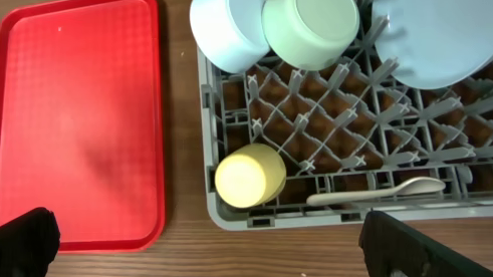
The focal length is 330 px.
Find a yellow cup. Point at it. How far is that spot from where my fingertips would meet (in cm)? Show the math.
Where the fingertips would meet: pixel (206, 226), depth ≈ 9.5 cm
Yellow cup: pixel (252, 172), depth ≈ 34.2 cm
Ahead = object depth - fingertip depth = 34.2 - 9.5 = 24.7 cm
Right of the fingertips ≈ 4.7 cm
Down from the fingertips ≈ 3.4 cm
Straight-line distance = sqrt(ahead^2 + right^2 + down^2) = sqrt(24.7^2 + 4.7^2 + 3.4^2) = 25.4 cm
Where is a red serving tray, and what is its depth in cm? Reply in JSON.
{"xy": [75, 162], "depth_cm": 50.3}
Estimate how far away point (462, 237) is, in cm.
39.0
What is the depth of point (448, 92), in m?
0.397
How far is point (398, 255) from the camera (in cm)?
7.7
